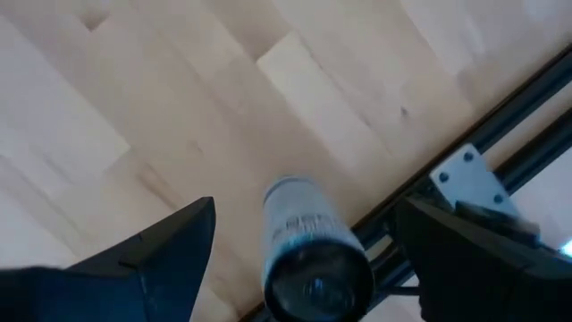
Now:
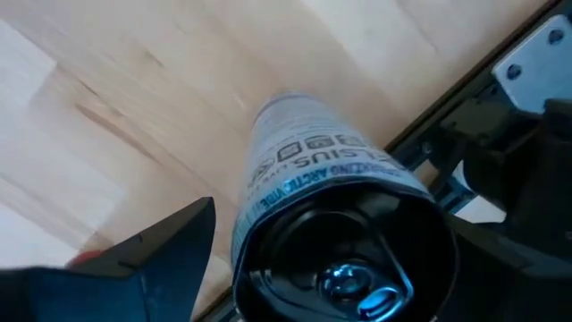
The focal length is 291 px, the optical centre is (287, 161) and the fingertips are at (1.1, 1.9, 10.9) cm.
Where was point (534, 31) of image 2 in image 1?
[454, 152]
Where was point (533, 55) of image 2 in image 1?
[456, 168]
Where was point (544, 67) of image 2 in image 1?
[464, 177]
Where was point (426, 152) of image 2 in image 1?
[386, 229]
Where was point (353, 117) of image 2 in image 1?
[334, 199]
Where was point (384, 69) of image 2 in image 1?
[356, 164]
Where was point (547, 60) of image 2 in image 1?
[465, 172]
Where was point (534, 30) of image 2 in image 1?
[455, 151]
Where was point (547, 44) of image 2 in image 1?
[464, 161]
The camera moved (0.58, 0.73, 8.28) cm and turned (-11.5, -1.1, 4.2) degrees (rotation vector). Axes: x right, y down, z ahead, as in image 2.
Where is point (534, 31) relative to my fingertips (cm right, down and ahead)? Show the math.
Match in image 1: (454, 152)
Lens distortion: small
Corrected for the turn = (454, 152) rotated by (11.5, 1.1, -4.2) degrees = (464, 79)
Disparity in x = 464 - 534 = -70 px
Pixels from centre = 464 - 287 = 177 px
Depth = (focal length × move right - pixels from centre × move ahead) / disparity = (291 × 0.58 - 177 × 8.28) / (-70) = (168.78 - 1465.56) / (-70) = -1296.78 / (-70) = 18.5 cm
Right of the camera ≈ 15.9 cm
Down from the camera ≈ -8.4 cm
From the fingertips = (right, down, depth) - fingertips = (15.9, -8.4, 18.5) - (1.1, 1.9, 10.9) = (14.8, -10.3, 7.6) cm
Is that point where the fingertips would close? no
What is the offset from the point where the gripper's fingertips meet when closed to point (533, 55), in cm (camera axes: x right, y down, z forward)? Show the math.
Match in image 1: (456, 168)
Lens distortion: small
Corrected for the turn = (456, 168) rotated by (11.5, 1.1, -4.2) degrees = (465, 96)
Disparity in x = 465 - 533 = -68 px
Pixels from centre = 465 - 287 = 178 px
Depth = (focal length × move right - pixels from centre × move ahead) / disparity = (291 × 0.58 - 178 × 8.28) / (-68) = (168.78 - 1473.84) / (-68) = -1305.06 / (-68) = 19.2 cm
Right of the camera ≈ 16.5 cm
Down from the camera ≈ -7.0 cm
From the fingertips = (right, down, depth) - fingertips = (16.5, -7.0, 19.2) - (1.1, 1.9, 10.9) = (15.4, -8.9, 8.3) cm
Is that point where the fingertips would close? no
